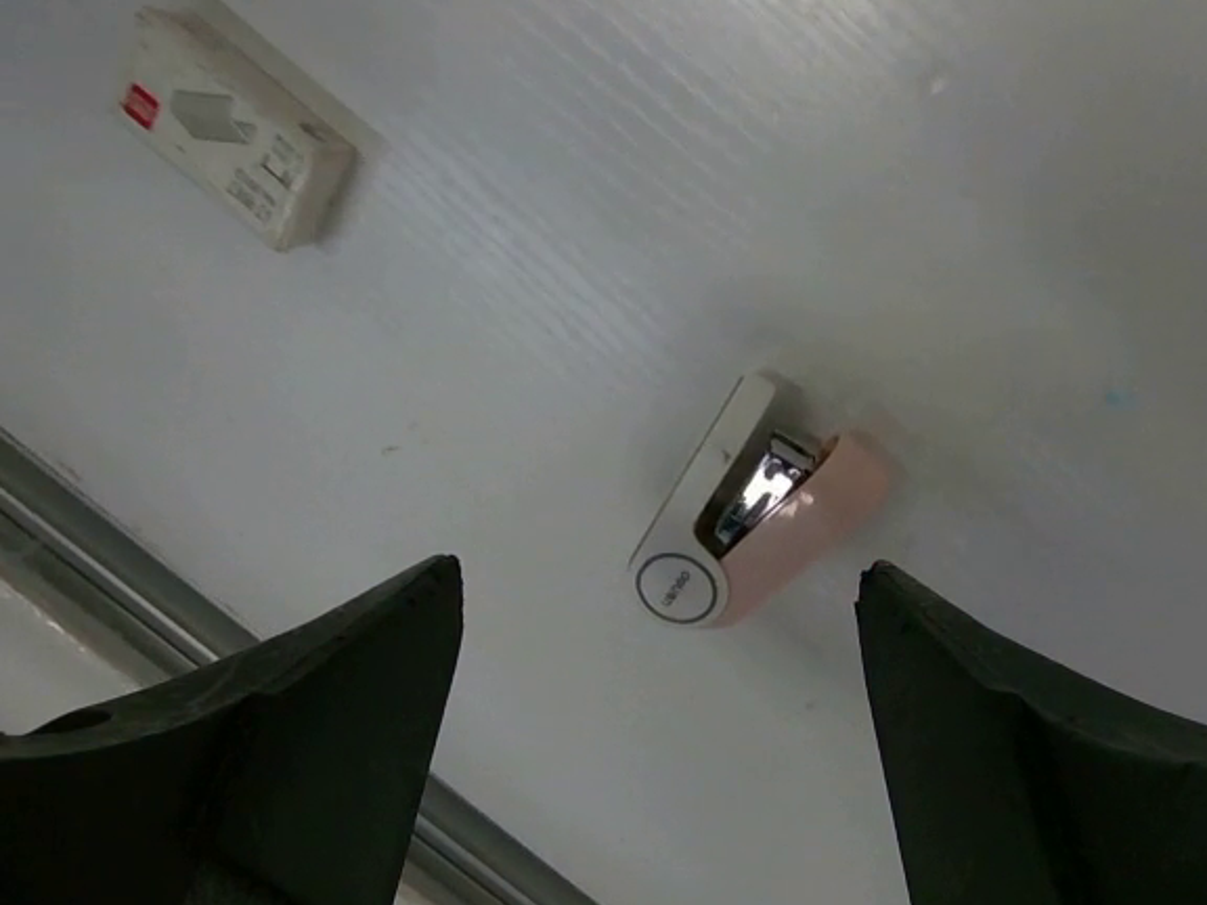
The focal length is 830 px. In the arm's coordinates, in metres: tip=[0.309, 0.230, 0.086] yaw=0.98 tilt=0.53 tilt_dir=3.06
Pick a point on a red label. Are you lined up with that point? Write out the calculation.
Red label: at (141, 105)
Going straight down, the gripper lands at: (719, 478)
Offset right in the picture ≈ -0.152 m
Offset up in the picture ≈ 0.080 m
Picture right, in the arm's axes = (cos(yaw), sin(yaw)) = (cos(0.98), sin(0.98)) = (0.557, 0.830)
Picture up, in the arm's axes = (-sin(yaw), cos(yaw)) = (-0.830, 0.557)
Move = offset right × picture right + offset up × picture up = -0.152 × (0.557, 0.830) + 0.080 × (-0.830, 0.557) = (-0.151, -0.082) m
Target = tip + move = (0.309, 0.230) + (-0.151, -0.082) = (0.158, 0.148) m
Distance to move = √((-0.151)² + (-0.082)²) = 0.172 m
Lined up (within 0.02 m)? 0.172 ≥ 0.02, so no
